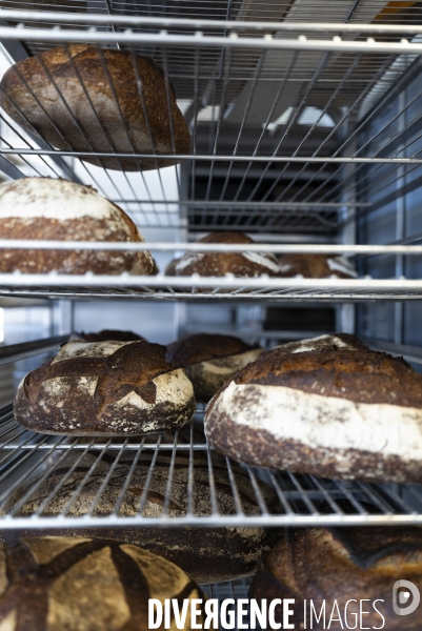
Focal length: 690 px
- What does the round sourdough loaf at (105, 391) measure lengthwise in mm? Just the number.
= 220
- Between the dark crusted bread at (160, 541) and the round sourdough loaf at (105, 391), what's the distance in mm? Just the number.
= 192
